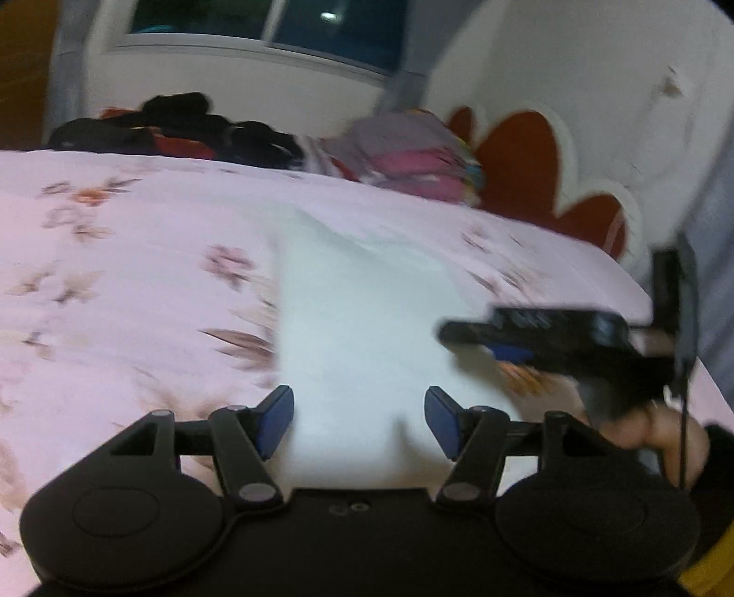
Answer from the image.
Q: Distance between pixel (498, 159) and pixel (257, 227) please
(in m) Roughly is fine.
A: 1.50
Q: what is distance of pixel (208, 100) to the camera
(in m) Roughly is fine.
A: 1.22
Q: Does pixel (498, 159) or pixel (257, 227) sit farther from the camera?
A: pixel (498, 159)
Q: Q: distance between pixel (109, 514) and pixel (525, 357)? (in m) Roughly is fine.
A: 0.22
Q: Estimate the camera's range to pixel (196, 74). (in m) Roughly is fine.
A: 1.38
